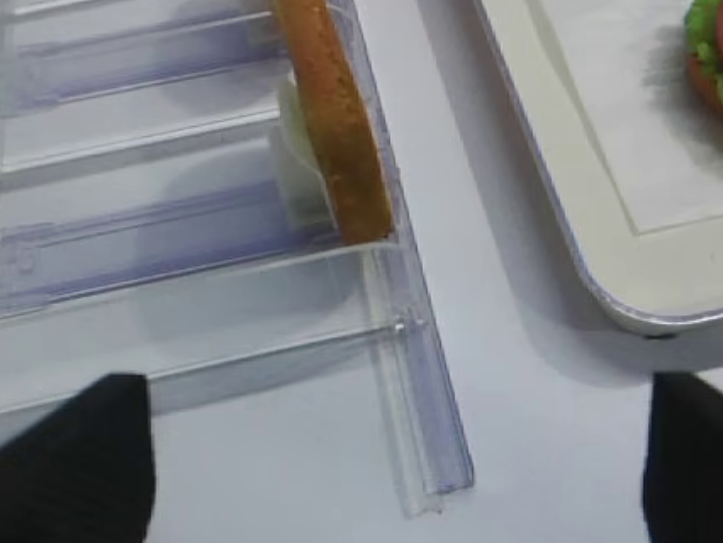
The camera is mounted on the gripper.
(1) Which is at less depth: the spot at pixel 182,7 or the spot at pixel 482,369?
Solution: spot at pixel 482,369
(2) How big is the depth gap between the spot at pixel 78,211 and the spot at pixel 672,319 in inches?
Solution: 2.9
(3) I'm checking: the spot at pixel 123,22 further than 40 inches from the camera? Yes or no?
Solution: no
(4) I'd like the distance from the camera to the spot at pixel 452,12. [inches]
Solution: 15.8
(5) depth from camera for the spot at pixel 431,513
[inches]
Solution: 10.9
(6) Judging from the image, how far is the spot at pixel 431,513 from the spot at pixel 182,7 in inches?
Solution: 11.2
